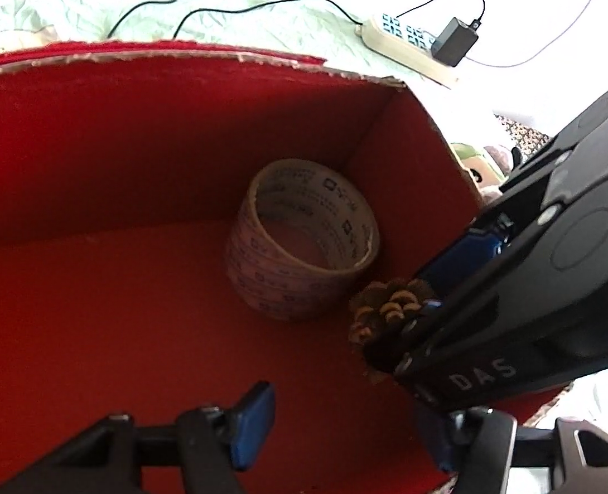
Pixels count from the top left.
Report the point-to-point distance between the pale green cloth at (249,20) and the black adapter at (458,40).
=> Approximately 28.5 centimeters.
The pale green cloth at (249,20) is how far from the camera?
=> It's about 46.5 centimeters away.
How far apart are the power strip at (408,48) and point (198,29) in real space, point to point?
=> 29.3 centimeters
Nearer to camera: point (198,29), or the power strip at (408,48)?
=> Pretty sure it's point (198,29).
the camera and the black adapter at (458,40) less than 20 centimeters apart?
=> No.
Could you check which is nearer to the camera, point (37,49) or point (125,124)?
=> Point (37,49).
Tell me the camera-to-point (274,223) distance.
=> I'd say 29.8 centimeters.
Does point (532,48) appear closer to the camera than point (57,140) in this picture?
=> No.
